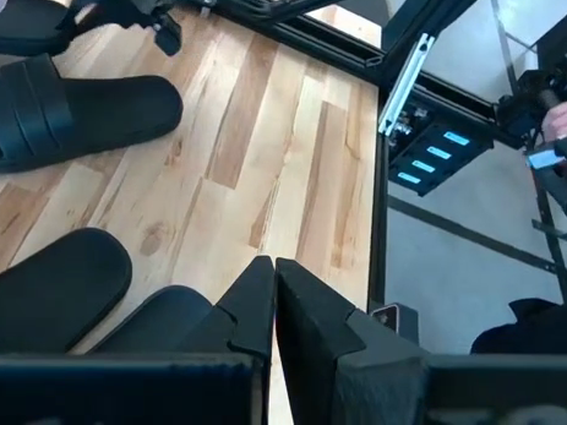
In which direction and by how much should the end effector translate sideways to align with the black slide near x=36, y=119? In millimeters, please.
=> The off-center distance of the black slide near x=36, y=119 from the gripper centerline is 212 mm to the left.
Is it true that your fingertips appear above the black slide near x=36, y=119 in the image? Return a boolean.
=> False.
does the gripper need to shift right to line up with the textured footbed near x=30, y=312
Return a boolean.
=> False
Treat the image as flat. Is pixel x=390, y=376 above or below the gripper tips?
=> In the image, pixel x=390, y=376 is below the gripper tips.
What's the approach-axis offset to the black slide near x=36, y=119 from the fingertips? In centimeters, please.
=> The black slide near x=36, y=119 lies ahead of the gripper tips, along the gripper axis, by 28.9 cm.
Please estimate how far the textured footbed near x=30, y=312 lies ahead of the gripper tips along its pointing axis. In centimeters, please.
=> Looking down the gripper's axis, the fingertips are behind the textured footbed near x=30, y=312 by 16.5 cm.
